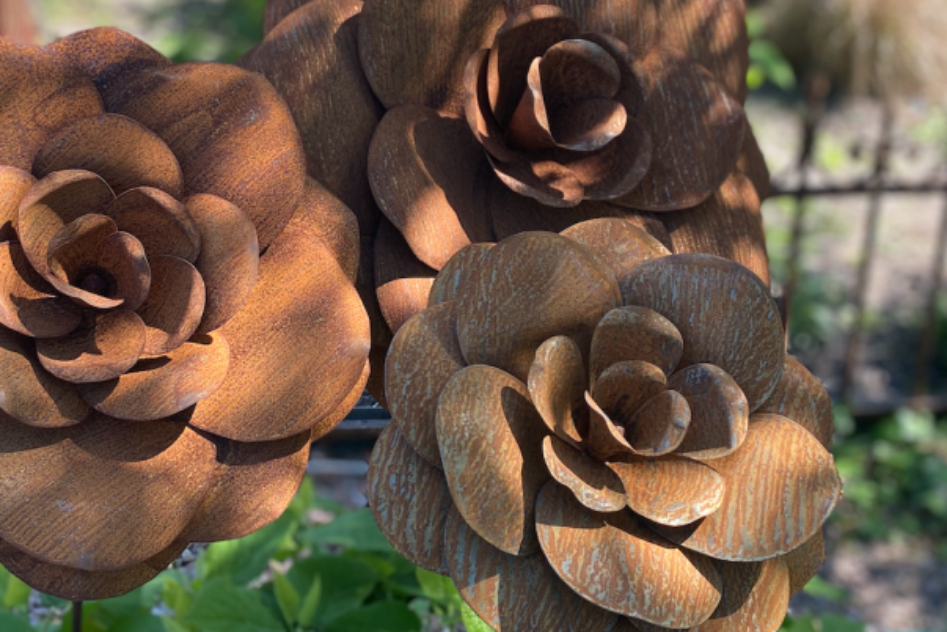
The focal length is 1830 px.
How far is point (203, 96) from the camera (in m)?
0.84
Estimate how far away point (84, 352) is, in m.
0.81
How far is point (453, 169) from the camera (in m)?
0.88
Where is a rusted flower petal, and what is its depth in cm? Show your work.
Pixel: (289, 341)
Endpoints: (255, 439), (321, 206)
Size in pixels = √((321 - 255)² + (439 - 206)²) = 242 px
Actual size ≈ 10.8 cm
Distance = focal length × actual size / size in pixels = 1830 × 10.8 / 242 = 81.7 cm
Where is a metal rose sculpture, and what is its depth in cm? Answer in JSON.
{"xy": [74, 307], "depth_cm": 80.7}
